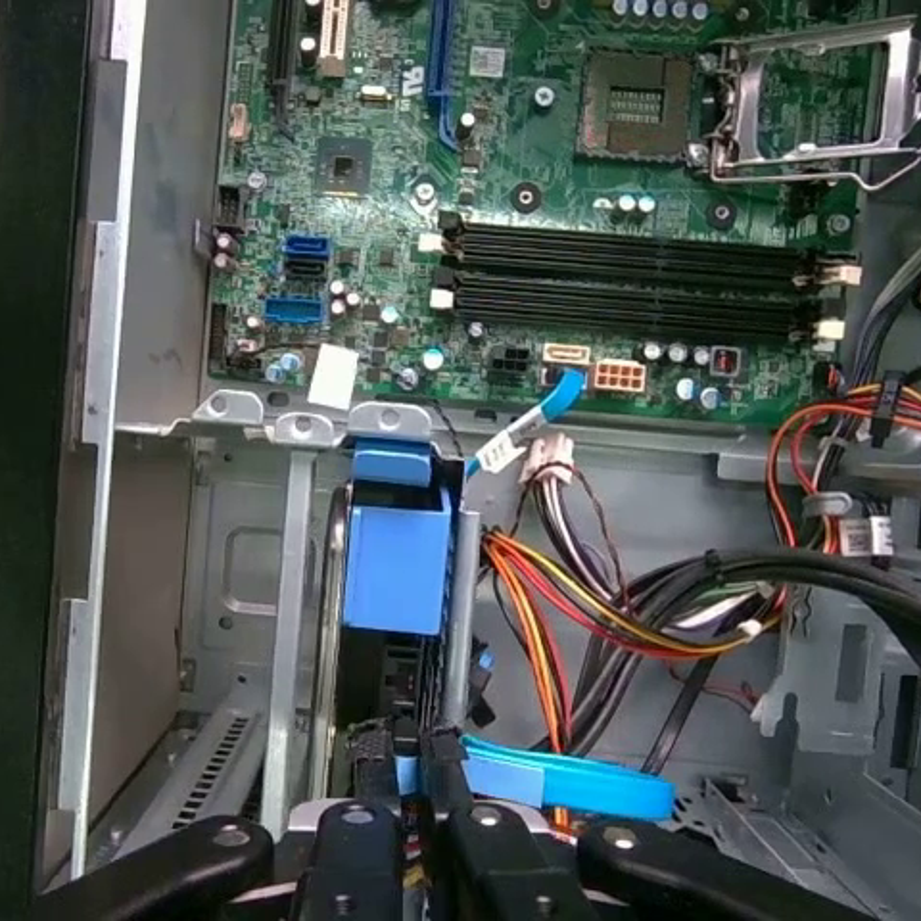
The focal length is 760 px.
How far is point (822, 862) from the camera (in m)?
0.262
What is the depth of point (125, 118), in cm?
15.3
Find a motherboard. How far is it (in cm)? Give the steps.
Pixel: (469, 196)
Opposite edges: (220, 174), (855, 216)
Apparent span = sqrt((855 - 220)^2 + (216 - 174)^2) = 636 px
Actual span: about 24.8 cm
Distance from the camera = focal length * actual span / apparent span = 760 * 24.8 / 636 = 29.6 cm
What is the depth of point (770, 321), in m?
0.288
